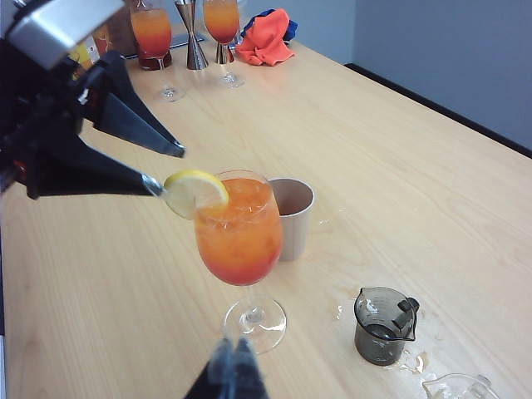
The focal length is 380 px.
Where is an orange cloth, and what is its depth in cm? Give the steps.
Position in the image: (263, 45)
Opposite edges: (236, 53), (285, 33)
Span in the image = √((285 - 236)² + (53 - 33)²) = 53 px
True span ≈ 14.4 cm
Depth = focal length × true span / span in the image = 380 × 14.4 / 53 = 103.2 cm
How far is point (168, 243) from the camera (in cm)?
54.5
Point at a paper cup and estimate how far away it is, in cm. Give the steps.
Position in the image: (294, 194)
Opposite edges: (290, 178), (300, 254)
Span in the image = √((300 - 290)² + (254 - 178)²) = 77 px
True span ≈ 10.3 cm
Depth = focal length × true span / span in the image = 380 × 10.3 / 77 = 50.8 cm
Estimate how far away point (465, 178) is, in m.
0.61
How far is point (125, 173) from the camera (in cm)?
26.1
